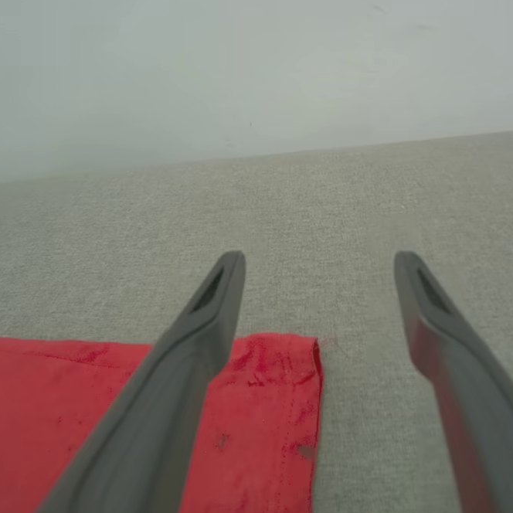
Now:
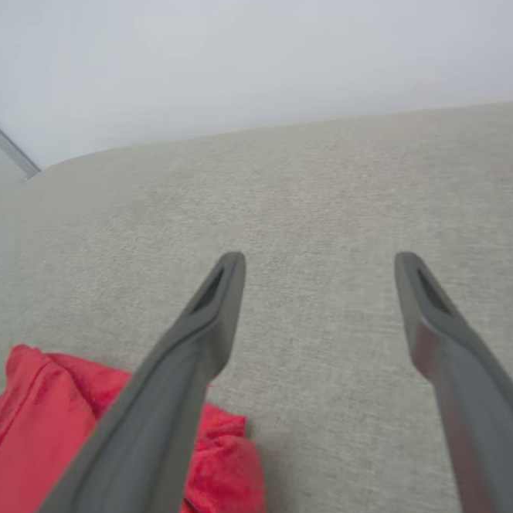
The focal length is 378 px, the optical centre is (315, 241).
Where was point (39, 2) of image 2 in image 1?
out of view
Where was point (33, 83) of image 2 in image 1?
out of view
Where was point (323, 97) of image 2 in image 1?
[131, 146]
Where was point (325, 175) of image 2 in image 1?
[98, 225]
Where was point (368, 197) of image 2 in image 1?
[137, 246]
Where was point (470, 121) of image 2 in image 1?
[252, 169]
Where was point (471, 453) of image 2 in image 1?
on the gripper
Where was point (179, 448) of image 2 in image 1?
on the gripper
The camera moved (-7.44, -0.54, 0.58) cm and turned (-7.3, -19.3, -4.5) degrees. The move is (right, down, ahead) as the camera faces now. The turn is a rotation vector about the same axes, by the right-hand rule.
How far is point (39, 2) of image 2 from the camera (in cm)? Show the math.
Same point in image 1: out of view, so can't triangulate
Depth by eye: about 60.6 cm
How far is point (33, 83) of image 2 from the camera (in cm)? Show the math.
Same point in image 1: out of view, so can't triangulate
Depth by eye: about 75.8 cm
